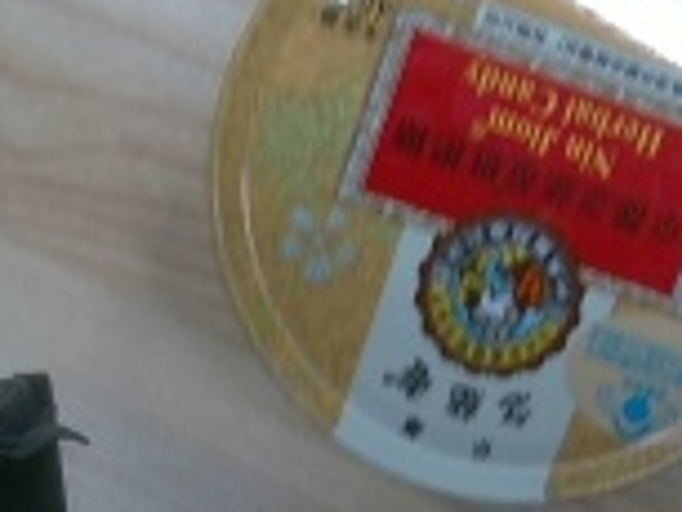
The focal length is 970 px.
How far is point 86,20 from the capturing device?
12.7 centimetres

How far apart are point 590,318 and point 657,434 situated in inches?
0.62

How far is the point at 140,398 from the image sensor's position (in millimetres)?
130

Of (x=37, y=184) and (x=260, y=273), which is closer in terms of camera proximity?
(x=260, y=273)

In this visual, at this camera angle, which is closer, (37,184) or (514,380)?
(514,380)

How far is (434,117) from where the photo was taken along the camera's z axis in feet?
0.34

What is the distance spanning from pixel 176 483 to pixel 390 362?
42 mm

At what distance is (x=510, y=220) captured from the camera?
0.342ft

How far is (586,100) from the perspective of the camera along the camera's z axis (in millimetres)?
103

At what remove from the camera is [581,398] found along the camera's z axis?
10.6 cm

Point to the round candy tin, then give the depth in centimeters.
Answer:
[528, 171], 10.4 centimeters

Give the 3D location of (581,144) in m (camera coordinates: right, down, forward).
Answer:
(0.026, -0.012, 0.104)

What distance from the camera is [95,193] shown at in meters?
0.13

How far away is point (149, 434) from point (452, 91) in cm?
6.2

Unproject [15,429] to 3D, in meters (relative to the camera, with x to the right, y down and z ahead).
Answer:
(-0.027, 0.015, 0.082)

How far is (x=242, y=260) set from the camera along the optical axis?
0.10 metres

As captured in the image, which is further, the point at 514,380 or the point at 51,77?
the point at 51,77

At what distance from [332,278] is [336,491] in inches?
1.55
